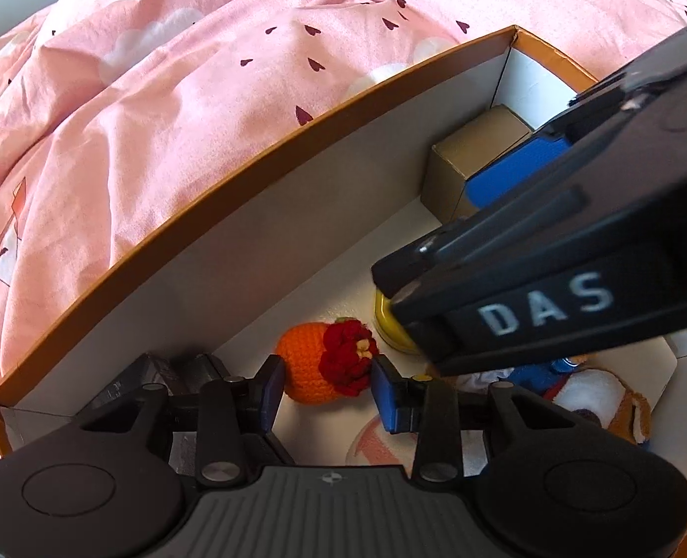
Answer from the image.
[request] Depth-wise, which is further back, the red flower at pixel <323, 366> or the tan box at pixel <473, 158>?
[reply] tan box
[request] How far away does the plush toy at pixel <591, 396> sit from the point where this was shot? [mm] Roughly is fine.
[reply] 129
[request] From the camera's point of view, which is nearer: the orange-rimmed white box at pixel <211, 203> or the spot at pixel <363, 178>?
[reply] orange-rimmed white box at pixel <211, 203>
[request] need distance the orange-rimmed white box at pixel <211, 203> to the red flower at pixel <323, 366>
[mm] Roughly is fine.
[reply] 78
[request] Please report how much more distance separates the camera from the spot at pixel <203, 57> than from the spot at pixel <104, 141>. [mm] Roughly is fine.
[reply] 53
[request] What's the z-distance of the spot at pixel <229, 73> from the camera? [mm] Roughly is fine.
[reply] 241
